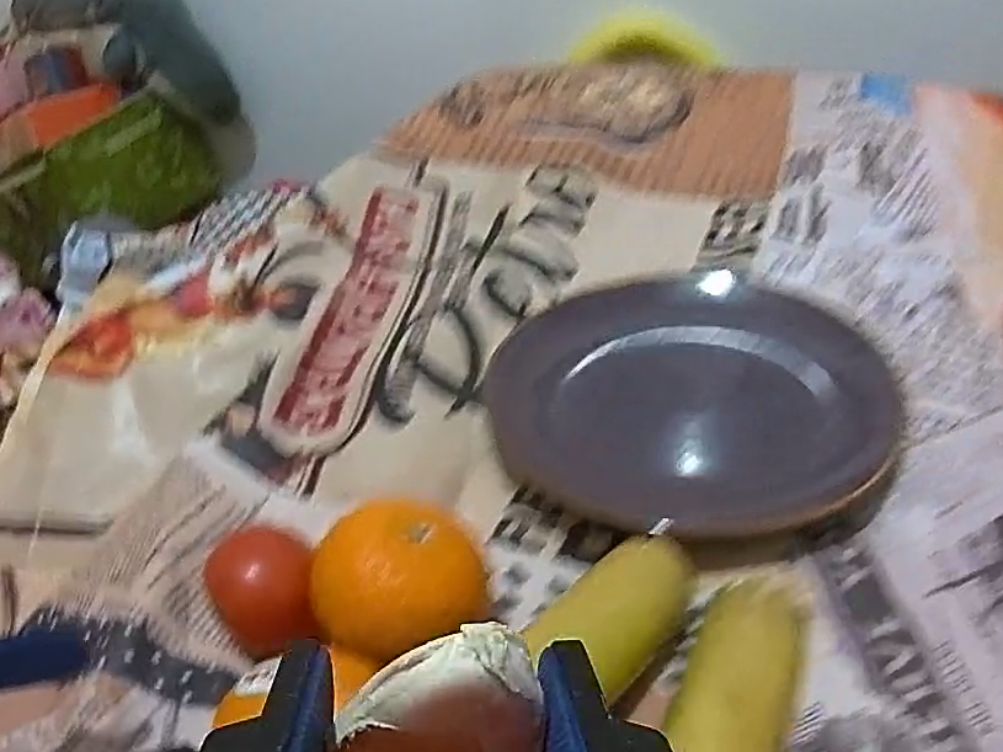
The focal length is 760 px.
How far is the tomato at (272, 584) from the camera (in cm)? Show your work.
True size ≈ 3.9 cm
Edge pixels: (218, 610), (310, 568)
Size in the image = √((310 − 218)² + (610 − 568)²) = 101 px
Depth = focal length × true size ÷ size in the image = 760 × 3.9 ÷ 101 = 29.3 cm
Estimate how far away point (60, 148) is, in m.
1.27
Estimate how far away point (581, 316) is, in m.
0.38
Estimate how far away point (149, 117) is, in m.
1.44
